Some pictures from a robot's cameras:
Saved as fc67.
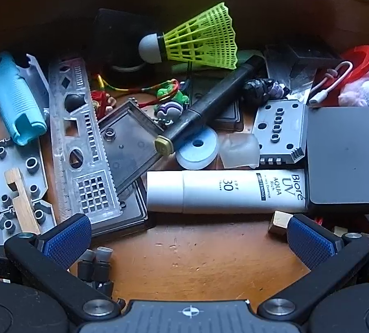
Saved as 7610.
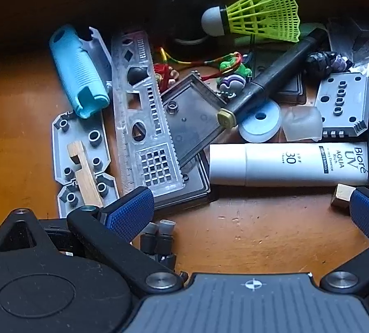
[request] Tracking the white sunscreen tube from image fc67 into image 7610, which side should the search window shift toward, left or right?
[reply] right
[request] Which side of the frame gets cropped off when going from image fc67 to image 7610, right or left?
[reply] right
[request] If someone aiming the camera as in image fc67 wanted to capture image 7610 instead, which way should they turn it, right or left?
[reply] left
